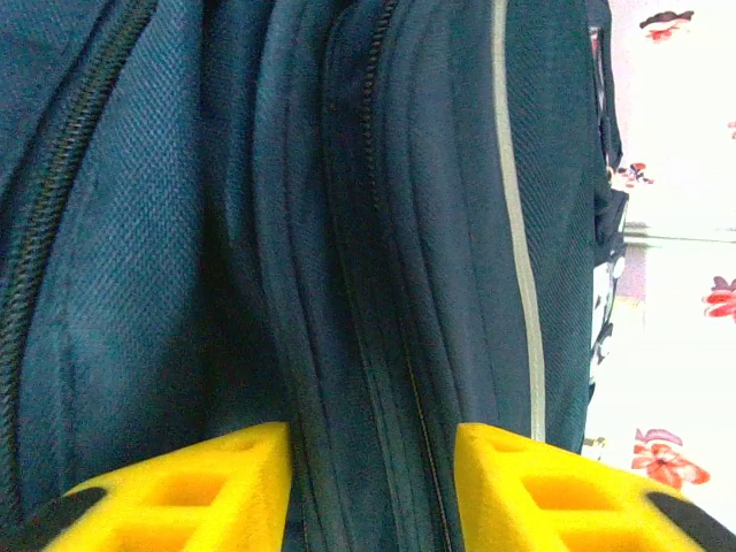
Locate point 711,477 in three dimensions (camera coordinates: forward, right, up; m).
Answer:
(0.643, 0.493, -0.290)

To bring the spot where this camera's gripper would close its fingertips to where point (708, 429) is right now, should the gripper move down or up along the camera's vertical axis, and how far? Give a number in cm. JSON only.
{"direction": "down", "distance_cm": 19.9}

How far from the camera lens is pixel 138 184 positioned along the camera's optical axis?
0.08 m

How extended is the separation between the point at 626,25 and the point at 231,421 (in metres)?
0.53

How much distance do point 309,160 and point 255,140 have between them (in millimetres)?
11

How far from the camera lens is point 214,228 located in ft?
0.28

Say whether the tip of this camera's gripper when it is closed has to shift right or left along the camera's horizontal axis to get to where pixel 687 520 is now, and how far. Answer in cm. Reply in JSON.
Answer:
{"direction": "right", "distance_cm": 3.9}

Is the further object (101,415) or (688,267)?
(688,267)

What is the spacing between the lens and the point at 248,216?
0.280 ft

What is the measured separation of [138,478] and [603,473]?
70 mm

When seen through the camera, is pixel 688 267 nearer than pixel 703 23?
No

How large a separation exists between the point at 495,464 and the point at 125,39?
9.2 cm

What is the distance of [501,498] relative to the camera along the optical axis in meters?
0.06

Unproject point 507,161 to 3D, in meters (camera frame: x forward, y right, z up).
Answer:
(0.124, 0.038, 0.031)

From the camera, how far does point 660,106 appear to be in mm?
524

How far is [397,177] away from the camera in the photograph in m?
0.09

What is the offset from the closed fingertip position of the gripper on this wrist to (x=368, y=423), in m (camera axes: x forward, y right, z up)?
(0.003, -0.001, -0.003)

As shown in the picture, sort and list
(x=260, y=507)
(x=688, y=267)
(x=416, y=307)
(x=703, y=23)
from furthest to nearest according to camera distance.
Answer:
1. (x=688, y=267)
2. (x=703, y=23)
3. (x=416, y=307)
4. (x=260, y=507)

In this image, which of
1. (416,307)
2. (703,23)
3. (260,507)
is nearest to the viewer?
(260,507)

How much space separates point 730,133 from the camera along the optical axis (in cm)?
53.2

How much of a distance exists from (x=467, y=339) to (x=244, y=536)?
0.06m

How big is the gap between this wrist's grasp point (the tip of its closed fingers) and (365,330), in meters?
0.02

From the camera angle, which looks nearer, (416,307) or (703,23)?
(416,307)

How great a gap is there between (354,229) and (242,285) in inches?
0.99

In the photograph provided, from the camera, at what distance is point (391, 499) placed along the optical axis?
0.337ft

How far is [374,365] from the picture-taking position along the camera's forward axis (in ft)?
0.32

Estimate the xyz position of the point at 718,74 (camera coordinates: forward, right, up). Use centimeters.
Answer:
(46.2, 36.1, 20.8)
